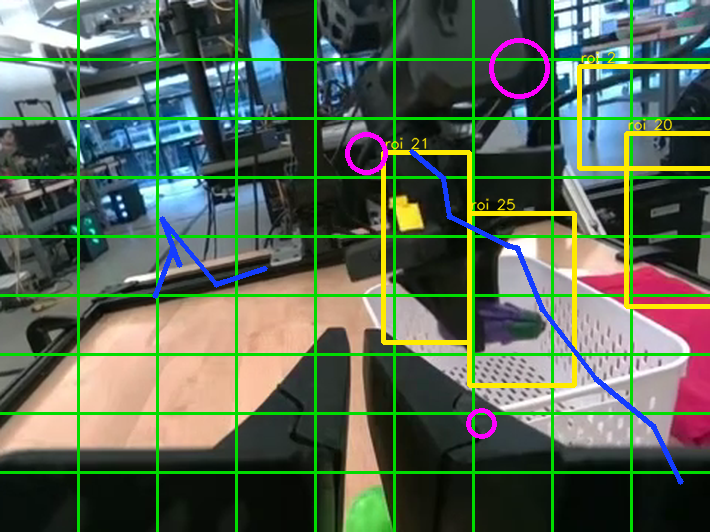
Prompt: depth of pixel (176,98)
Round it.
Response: 4.6 m.

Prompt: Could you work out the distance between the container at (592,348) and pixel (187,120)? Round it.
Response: 4.9 m.

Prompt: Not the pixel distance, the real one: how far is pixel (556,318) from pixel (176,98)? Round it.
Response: 4.9 m.

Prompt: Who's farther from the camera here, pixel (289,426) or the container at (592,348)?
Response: The container at (592,348).

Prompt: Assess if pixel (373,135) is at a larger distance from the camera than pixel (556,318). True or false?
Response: False.

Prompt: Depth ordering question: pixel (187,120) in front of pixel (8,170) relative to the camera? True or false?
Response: False.

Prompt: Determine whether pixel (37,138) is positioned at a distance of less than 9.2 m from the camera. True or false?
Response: True.

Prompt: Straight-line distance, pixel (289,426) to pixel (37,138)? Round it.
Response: 5.0 m.

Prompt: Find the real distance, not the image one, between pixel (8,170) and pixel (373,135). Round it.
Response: 4.6 m.

